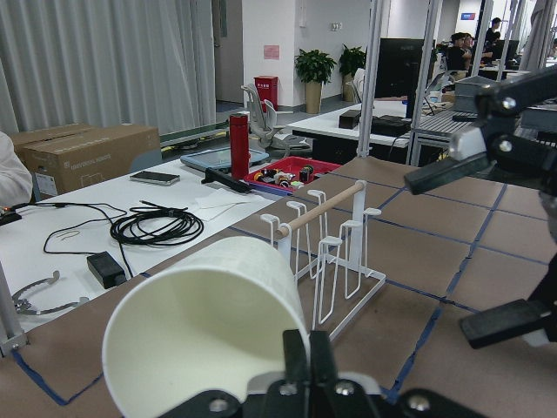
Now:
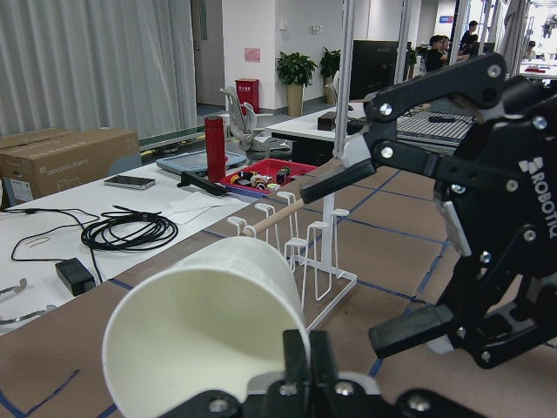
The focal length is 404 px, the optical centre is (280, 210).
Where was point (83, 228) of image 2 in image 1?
[112, 223]
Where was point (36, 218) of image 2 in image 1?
[65, 211]
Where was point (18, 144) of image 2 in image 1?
[44, 138]
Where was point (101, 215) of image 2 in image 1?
[129, 210]
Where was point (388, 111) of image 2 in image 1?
moved
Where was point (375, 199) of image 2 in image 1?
[400, 199]
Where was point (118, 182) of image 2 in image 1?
[143, 178]
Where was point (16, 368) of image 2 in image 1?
[56, 357]
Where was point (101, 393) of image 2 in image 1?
hidden
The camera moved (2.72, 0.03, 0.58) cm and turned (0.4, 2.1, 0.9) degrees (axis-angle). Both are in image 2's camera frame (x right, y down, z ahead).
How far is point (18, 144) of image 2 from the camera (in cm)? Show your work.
Match in image 1: (44, 138)
Lens distortion: small
Corrected for the turn = (44, 138) rotated by (-0.4, -2.1, -0.9) degrees = (23, 143)
Shift in x = 23 - 18 = 5 px, too small to triangulate
Depth ≈ 289.4 cm
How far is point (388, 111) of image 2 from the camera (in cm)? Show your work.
Match in image 1: it moved, so can't triangulate
Depth ≈ 18.2 cm
